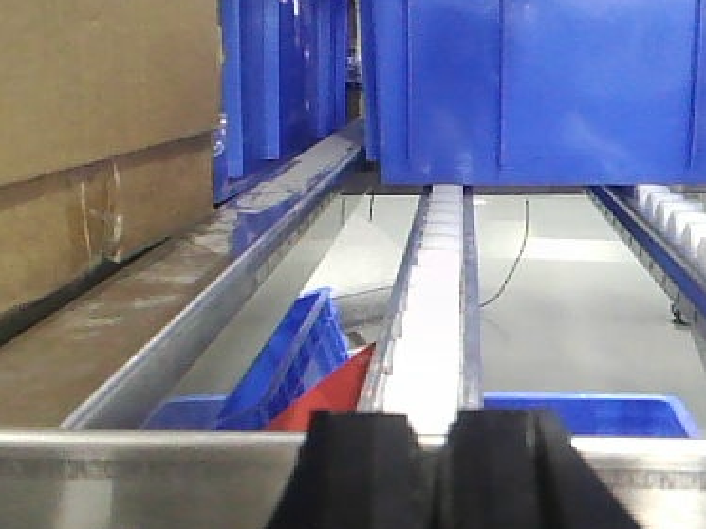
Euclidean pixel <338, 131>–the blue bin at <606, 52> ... 0.42 m
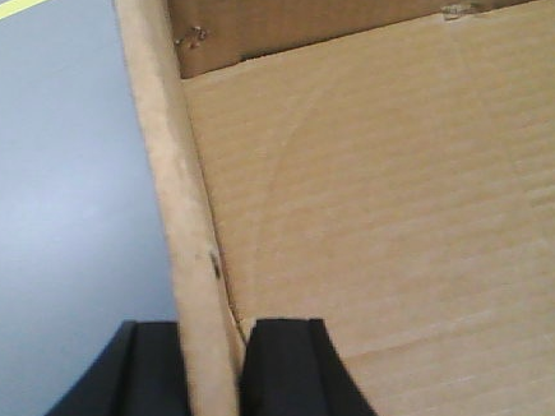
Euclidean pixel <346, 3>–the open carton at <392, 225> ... 0.11 m
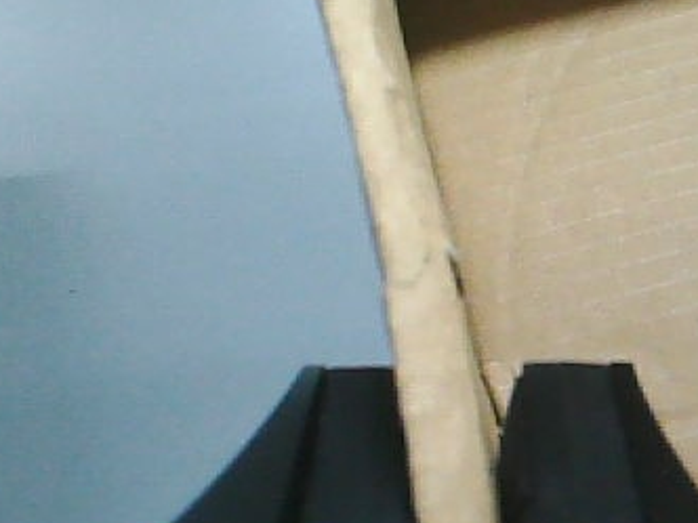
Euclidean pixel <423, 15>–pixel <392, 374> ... 0.23 m
